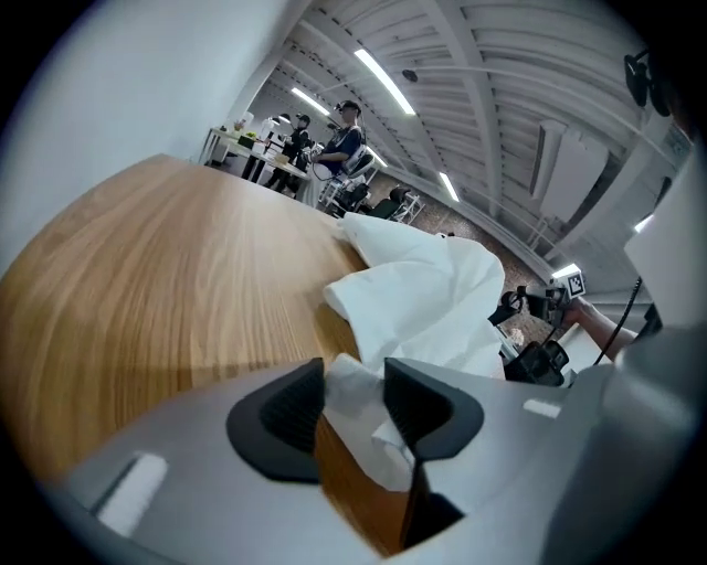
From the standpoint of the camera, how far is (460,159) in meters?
2.84

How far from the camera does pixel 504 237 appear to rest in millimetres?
3516

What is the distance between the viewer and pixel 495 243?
373.8cm

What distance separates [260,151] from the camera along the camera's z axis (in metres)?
1.11

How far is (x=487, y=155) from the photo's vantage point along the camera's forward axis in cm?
176.0

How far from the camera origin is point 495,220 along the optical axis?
3530mm
